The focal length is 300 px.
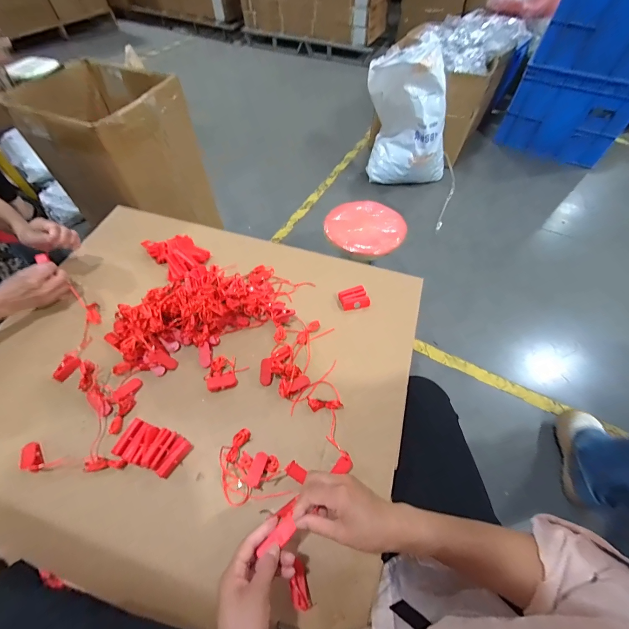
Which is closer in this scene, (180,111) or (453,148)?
(180,111)

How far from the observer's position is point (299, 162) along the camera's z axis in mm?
1880

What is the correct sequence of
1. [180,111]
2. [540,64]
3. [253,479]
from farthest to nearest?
[540,64] → [180,111] → [253,479]

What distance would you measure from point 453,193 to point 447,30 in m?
1.143

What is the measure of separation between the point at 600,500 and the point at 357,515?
843 mm

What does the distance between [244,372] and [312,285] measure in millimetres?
244

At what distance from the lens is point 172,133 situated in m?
0.890

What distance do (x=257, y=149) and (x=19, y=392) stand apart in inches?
68.37

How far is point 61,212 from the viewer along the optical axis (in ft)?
4.541

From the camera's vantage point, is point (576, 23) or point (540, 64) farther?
point (540, 64)

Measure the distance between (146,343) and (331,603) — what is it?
1.641 ft

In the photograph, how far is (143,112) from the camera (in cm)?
80.7

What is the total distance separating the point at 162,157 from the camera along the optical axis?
0.885 m

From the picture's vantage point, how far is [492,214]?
149.2cm

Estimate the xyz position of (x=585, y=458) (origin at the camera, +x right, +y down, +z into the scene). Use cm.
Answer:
(70.5, 37.5, 78.0)

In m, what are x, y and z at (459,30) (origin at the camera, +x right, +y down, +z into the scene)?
(0.862, -1.686, 1.780)

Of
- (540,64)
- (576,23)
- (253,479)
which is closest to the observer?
(253,479)

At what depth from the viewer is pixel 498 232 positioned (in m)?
1.439

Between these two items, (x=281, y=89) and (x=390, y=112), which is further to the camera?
(x=281, y=89)

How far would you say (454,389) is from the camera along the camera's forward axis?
97.3 cm

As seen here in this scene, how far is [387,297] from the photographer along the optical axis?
672 mm

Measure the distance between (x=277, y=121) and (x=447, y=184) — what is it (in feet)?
3.488

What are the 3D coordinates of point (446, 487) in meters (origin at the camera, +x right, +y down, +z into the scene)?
(0.212, 0.278, 0.481)
